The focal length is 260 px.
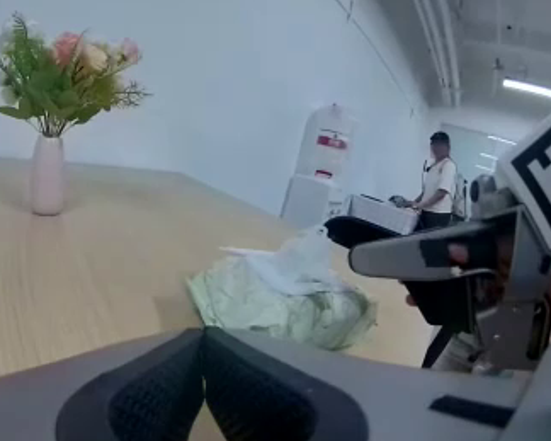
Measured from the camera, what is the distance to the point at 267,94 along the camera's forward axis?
1.295 meters

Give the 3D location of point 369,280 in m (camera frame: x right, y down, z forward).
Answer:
(0.170, 0.105, 0.462)

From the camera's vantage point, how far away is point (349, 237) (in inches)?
36.93

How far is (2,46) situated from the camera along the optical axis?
0.566 feet

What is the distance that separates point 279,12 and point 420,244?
149.9cm

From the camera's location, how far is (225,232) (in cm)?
47.8

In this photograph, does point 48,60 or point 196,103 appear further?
point 196,103

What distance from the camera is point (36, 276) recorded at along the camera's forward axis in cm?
17.6

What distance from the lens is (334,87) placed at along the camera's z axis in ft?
5.834

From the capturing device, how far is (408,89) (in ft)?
10.488

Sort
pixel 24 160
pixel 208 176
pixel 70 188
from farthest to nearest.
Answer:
pixel 208 176 > pixel 24 160 > pixel 70 188

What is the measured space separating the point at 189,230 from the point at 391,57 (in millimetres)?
3051

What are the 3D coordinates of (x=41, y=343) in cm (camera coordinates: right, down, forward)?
(-15.9, 9.3, 12.4)

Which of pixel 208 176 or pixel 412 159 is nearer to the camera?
pixel 208 176

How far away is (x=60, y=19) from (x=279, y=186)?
4.605ft

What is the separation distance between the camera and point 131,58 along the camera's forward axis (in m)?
0.318

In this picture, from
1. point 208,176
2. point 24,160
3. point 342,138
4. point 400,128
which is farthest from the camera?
point 400,128

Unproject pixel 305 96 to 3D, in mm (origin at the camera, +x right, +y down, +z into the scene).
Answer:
(212, -772, 1547)

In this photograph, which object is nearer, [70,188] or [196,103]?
[70,188]

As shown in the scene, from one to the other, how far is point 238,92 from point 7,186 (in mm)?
1048

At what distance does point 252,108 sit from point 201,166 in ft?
1.361

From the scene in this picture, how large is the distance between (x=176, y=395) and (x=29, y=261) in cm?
24.6

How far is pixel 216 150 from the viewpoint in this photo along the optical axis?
3.805 feet
